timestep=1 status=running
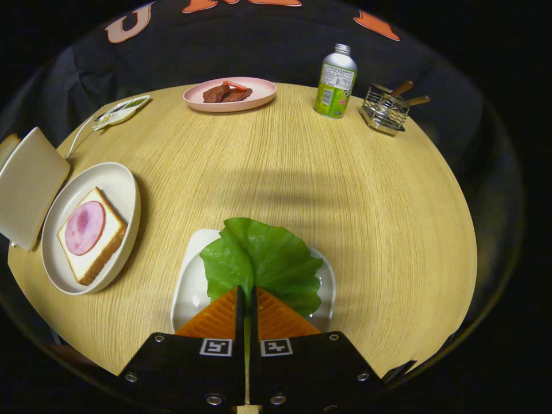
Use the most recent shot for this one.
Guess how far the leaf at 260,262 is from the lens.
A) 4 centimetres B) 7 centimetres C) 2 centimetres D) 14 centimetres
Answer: D
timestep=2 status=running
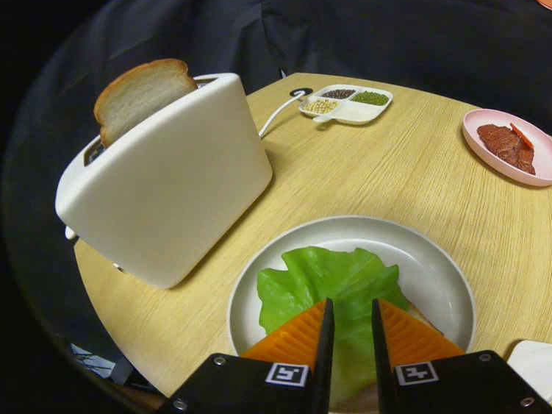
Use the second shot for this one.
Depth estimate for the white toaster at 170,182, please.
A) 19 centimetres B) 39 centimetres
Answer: A
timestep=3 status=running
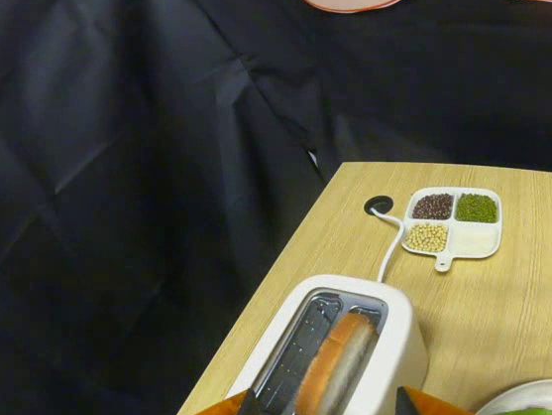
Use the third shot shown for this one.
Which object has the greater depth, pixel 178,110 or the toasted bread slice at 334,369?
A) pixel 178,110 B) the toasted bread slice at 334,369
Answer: A
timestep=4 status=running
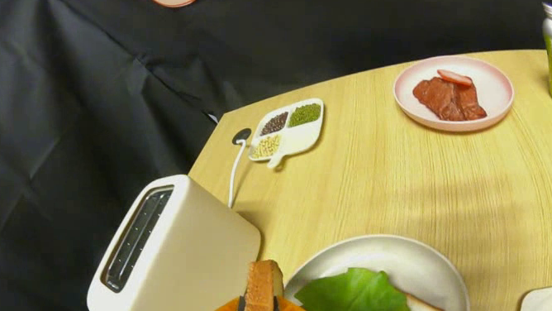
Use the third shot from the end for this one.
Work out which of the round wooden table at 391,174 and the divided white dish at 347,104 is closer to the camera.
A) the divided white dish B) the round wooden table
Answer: B
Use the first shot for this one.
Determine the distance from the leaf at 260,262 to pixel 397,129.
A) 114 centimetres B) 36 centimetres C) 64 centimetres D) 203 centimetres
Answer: B
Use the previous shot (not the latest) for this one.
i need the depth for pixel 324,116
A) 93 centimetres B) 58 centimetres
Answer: A
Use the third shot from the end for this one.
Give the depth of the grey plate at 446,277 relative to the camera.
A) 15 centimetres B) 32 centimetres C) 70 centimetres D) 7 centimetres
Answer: A
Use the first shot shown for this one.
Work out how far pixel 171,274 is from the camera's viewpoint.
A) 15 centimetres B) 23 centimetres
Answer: A
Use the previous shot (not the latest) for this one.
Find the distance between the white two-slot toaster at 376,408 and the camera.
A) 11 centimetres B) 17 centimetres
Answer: B
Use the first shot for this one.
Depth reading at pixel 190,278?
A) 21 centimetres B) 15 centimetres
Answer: B
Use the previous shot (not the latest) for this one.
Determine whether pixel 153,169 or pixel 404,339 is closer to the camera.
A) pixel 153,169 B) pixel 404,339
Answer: B
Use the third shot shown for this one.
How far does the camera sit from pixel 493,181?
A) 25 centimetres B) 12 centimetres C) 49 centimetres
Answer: C
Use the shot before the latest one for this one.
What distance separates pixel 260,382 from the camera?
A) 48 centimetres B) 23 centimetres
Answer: B
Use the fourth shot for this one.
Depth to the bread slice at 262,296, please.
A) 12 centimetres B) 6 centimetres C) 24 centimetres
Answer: A
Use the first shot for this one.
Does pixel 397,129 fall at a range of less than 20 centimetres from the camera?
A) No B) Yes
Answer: A
